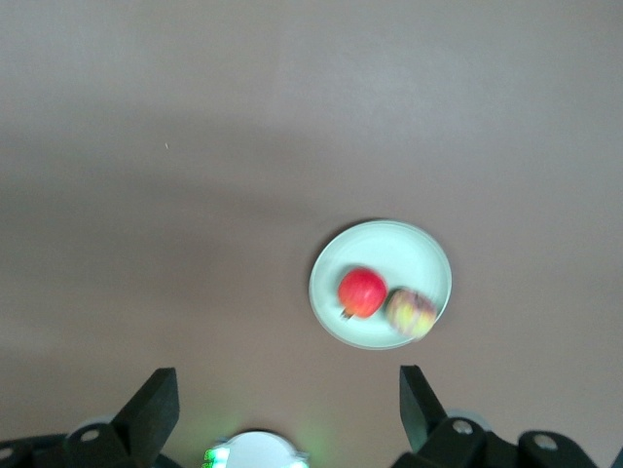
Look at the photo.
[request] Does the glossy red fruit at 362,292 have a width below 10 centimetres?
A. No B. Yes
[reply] B.
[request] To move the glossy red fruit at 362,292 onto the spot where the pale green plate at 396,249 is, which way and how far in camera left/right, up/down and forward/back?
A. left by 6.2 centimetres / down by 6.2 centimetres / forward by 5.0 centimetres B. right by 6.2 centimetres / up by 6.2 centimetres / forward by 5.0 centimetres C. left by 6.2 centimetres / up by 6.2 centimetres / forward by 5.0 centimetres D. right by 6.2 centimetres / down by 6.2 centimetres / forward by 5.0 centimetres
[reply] B.
